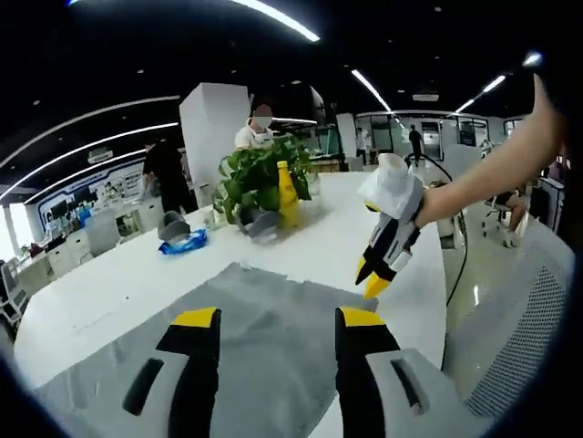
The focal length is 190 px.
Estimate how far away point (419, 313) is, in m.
0.216
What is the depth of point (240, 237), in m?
0.604
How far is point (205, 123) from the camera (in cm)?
282.6
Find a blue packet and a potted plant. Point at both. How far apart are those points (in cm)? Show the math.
Blue packet: at (197, 239), depth ~ 57.6 cm
Potted plant: at (248, 187), depth ~ 59.6 cm
Gap in the image plane ~ 23.4 cm
Depth gap = 59.6 - 57.6 = 2.0 cm
Distance = sqrt(gap in the image plane**2 + depth gap**2) = sqrt(23.4**2 + 2.0**2) = 23.5 cm
